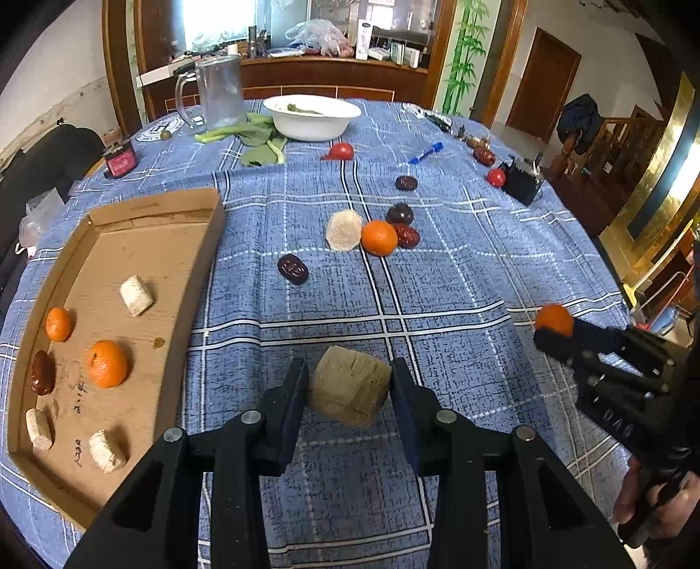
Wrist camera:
### To set a cup down right next to the cardboard box at pixel <164, 237>, which side of the image should it go on, right or left?
[A] left [B] right
A

### Is the part of the cardboard box at pixel <164, 237> lost if only the right half of the frame is kept?
[A] no [B] yes
B

